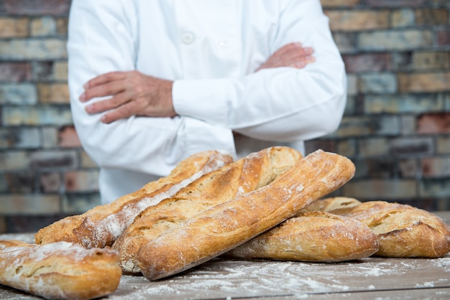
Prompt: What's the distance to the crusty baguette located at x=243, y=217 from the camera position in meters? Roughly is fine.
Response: around 1.4 metres

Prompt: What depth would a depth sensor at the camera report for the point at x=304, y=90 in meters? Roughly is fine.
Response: around 1.9 metres

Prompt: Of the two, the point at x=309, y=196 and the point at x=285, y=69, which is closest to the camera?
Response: the point at x=309, y=196

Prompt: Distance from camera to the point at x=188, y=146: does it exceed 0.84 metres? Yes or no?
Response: yes

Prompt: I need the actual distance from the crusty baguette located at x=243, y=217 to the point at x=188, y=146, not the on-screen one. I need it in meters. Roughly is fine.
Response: around 0.5 metres

